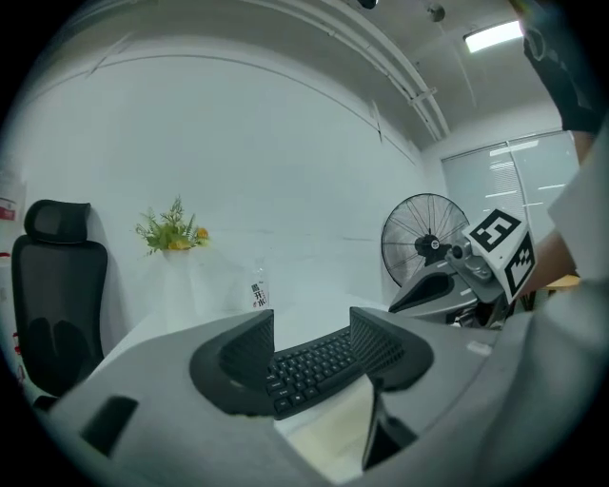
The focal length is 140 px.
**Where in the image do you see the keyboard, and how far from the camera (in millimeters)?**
304,366, 221 mm

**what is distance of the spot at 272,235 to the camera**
585 mm.

